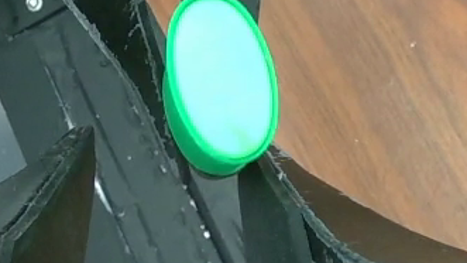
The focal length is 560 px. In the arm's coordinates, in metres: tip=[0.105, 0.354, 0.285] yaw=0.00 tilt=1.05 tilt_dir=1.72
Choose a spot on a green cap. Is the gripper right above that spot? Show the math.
Green cap: pixel (220, 88)
Where the gripper would land: (256, 149)
Error right in the image ≈ 0.021 m (measured parallel to the ground, though from here the point appears left of the landing spot)
Error up in the image ≈ 0.008 m
Image right, in the arm's axes = (cos(yaw), sin(yaw)) = (cos(0.00), sin(0.00)) = (1.000, 0.000)
Image up, in the arm's axes = (-sin(yaw), cos(yaw)) = (0.000, 1.000)
Move = error right · image right + error up · image up = 0.021 · (1.000, 0.000) + 0.008 · (0.000, 1.000) = (0.021, 0.008) m
Target = tip + move = (0.105, 0.354) + (0.021, 0.008) = (0.126, 0.362) m
Distance to move = √(0.021² + 0.008²) = 0.022 m
Lined up (within 0.02 m)? 0.022 ≥ 0.02, so no
